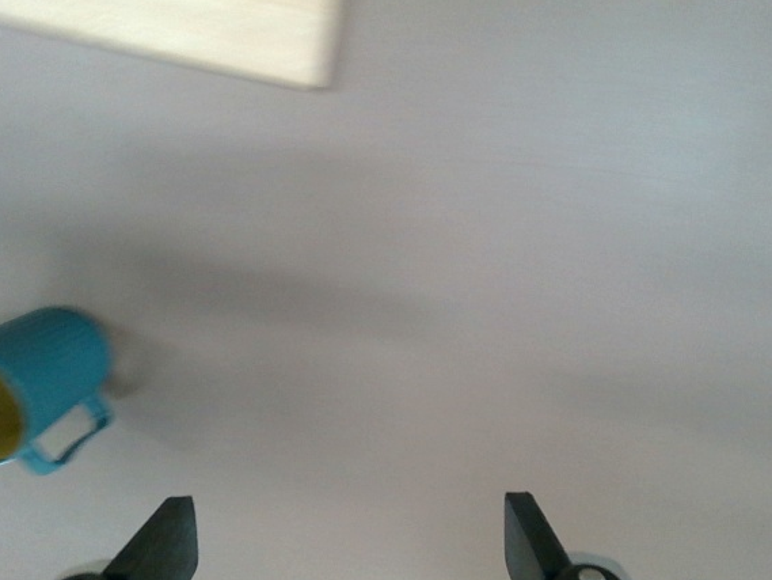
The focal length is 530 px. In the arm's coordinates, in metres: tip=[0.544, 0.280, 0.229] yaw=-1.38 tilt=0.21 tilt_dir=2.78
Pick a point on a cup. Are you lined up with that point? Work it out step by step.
Cup: pixel (19, 374)
Spot straight below the gripper: (402, 302)
Offset right in the image ~ -0.235 m
Offset up in the image ~ -0.025 m
Image right, in the arm's axes = (cos(yaw), sin(yaw)) = (cos(-1.38), sin(-1.38)) = (0.190, -0.982)
Image up, in the arm's axes = (-sin(yaw), cos(yaw)) = (0.982, 0.190)
Move = offset right * image right + offset up * image up = -0.235 * (0.190, -0.982) + (-0.025) * (0.982, 0.190) = (-0.069, 0.226) m
Target = tip + move = (0.544, 0.280) + (-0.069, 0.226) = (0.475, 0.506) m
Length of the move = sqrt((-0.069)**2 + 0.226**2) = 0.236 m
Lined up (within 0.02 m)? 0.236 >= 0.02, so no
